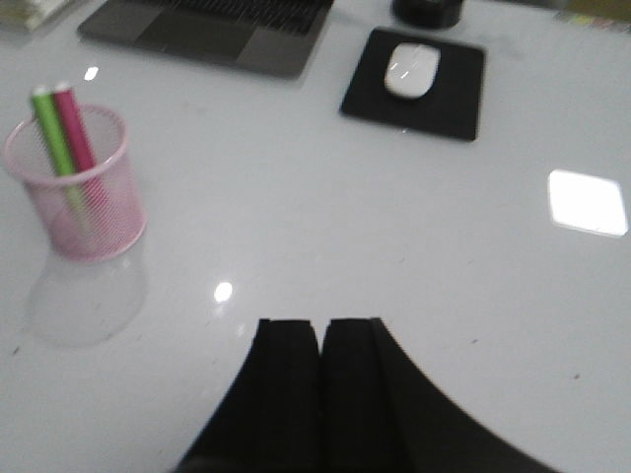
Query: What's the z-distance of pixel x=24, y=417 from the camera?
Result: about 0.338m
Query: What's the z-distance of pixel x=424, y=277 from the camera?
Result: about 0.436m
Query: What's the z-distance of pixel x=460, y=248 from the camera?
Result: about 0.461m
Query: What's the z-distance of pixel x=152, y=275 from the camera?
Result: about 0.419m
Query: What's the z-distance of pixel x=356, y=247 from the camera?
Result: about 0.453m
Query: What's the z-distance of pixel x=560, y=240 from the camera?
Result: about 0.474m
